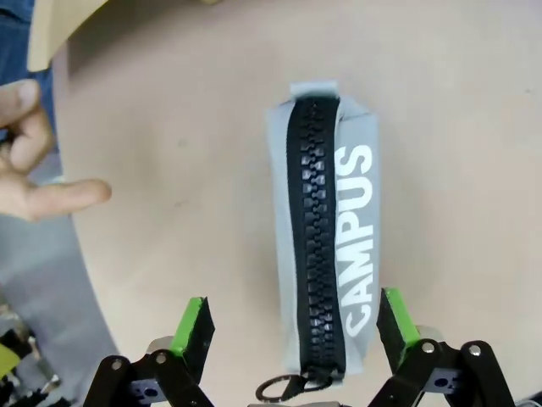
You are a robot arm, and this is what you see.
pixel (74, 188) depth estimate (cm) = 15.8
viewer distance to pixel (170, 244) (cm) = 30.2
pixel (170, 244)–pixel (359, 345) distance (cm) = 20.7
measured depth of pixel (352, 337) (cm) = 23.8
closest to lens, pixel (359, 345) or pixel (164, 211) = pixel (359, 345)
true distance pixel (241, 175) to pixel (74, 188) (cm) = 14.8
